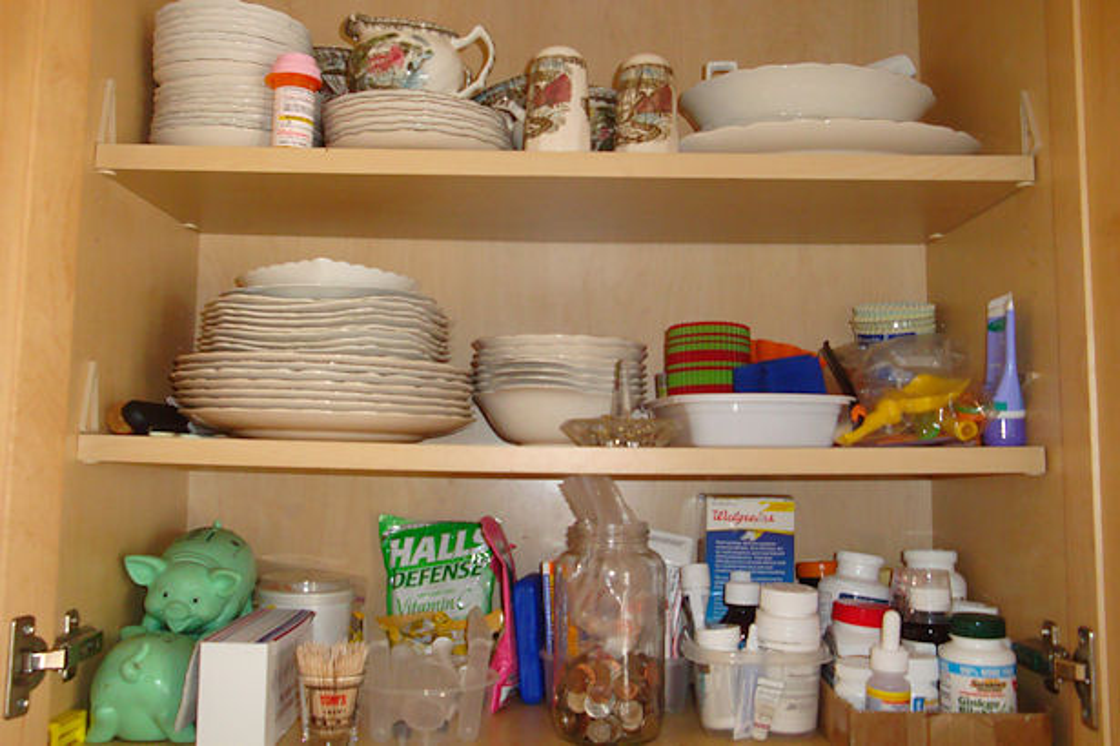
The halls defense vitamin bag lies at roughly 1243 millimetres from the camera.
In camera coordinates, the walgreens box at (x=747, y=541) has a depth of 1204 millimetres.
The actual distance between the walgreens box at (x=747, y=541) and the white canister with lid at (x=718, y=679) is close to 149 millimetres.
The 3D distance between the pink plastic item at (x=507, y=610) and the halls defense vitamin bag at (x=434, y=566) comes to 102 millimetres.
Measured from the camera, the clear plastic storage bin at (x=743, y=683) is 1100 millimetres away.
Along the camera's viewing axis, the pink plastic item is 1179 millimetres out.
